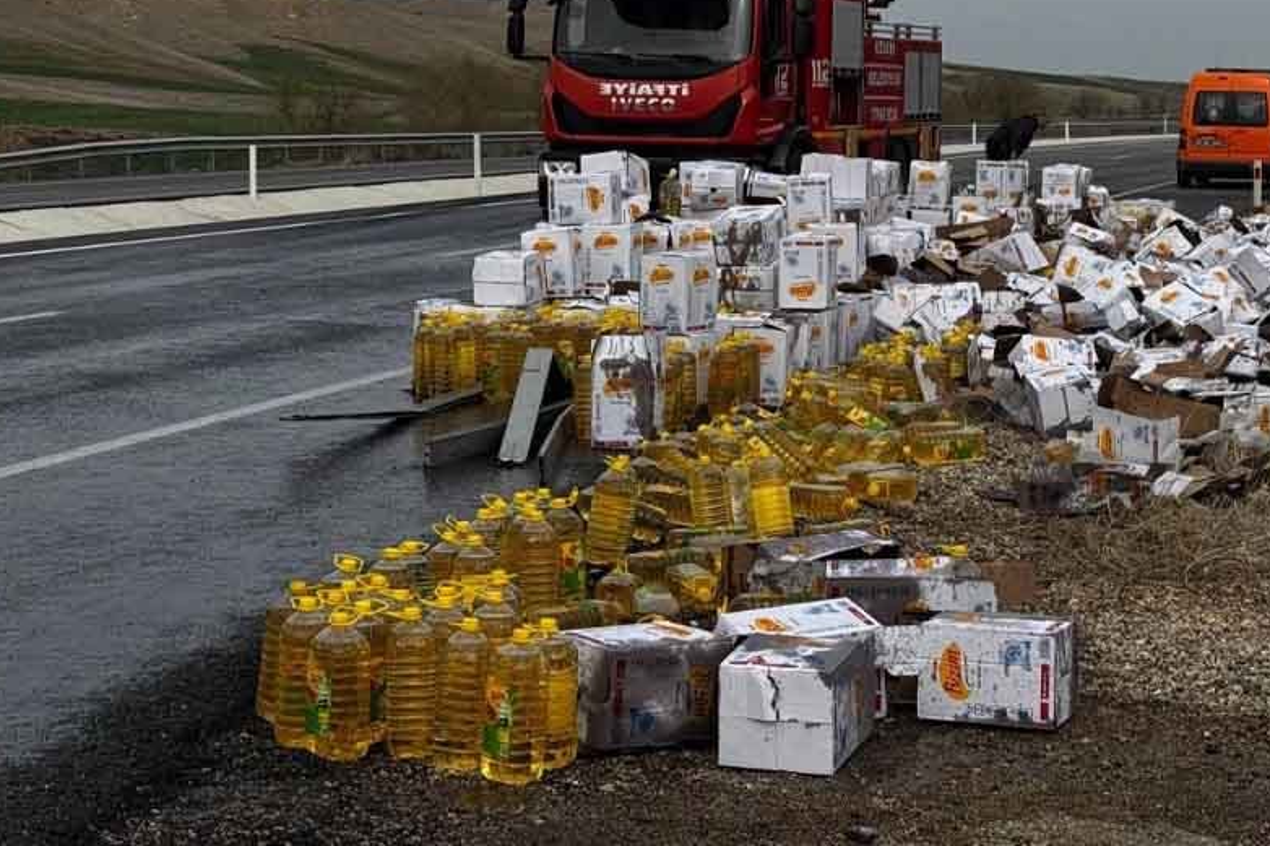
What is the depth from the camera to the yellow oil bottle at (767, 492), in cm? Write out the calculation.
Edges: (762, 446), (773, 537)
True size across the view ≈ 35.6 cm
Size in pixels = √((773 - 762)² + (537 - 446)²) = 92 px
Focal length ≈ 2140 px
Distance = focal length × true size / size in pixels = 2140 × 35.6 / 92 = 828.1 cm
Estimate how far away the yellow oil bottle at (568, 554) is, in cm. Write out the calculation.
Edges: (564, 494), (577, 600)
True size across the view ≈ 36.8 cm
Size in pixels = √((577 - 564)² + (600 - 494)²) = 107 px
Distance = focal length × true size / size in pixels = 2140 × 36.8 / 107 = 736.0 cm
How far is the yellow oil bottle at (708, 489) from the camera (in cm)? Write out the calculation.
Edges: (707, 456), (712, 530)
True size across the view ≈ 28.6 cm
Size in pixels = √((712 - 707)² + (530 - 456)²) = 74 px
Distance = focal length × true size / size in pixels = 2140 × 28.6 / 74 = 827.1 cm
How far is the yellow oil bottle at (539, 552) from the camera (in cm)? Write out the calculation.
Edges: (538, 507), (535, 611)
True size across the view ≈ 34.5 cm
Size in pixels = √((538 - 535)² + (611 - 507)²) = 104 px
Distance = focal length × true size / size in pixels = 2140 × 34.5 / 104 = 709.9 cm
